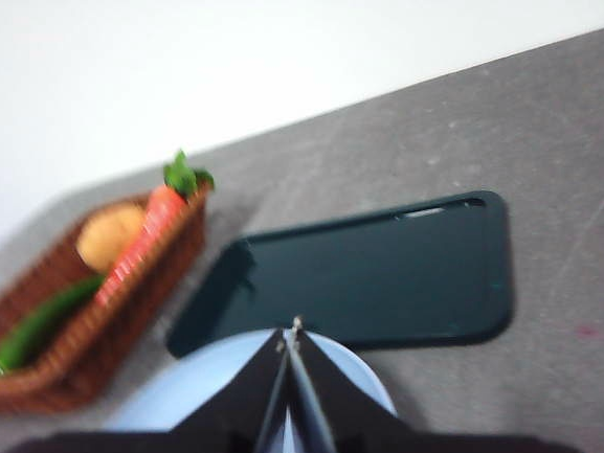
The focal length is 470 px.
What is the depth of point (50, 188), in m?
1.04
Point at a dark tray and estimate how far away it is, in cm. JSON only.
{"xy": [364, 272], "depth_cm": 36.3}
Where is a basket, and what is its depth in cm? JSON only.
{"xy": [62, 388], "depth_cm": 33.5}
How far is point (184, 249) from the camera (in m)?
0.48
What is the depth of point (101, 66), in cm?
82.7
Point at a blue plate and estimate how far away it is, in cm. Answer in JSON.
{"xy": [187, 392], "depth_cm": 32.5}
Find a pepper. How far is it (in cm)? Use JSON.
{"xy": [41, 323], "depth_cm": 44.3}
